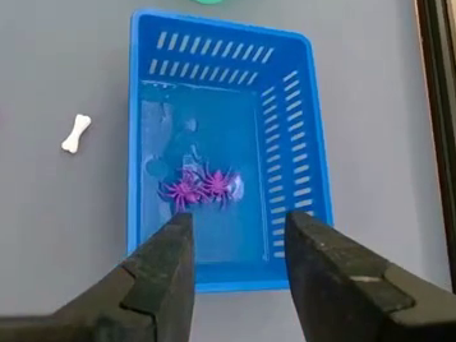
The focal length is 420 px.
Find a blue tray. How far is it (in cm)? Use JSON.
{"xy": [299, 141], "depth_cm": 25.8}
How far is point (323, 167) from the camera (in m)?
0.239
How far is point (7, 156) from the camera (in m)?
0.242
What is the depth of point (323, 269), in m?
0.079
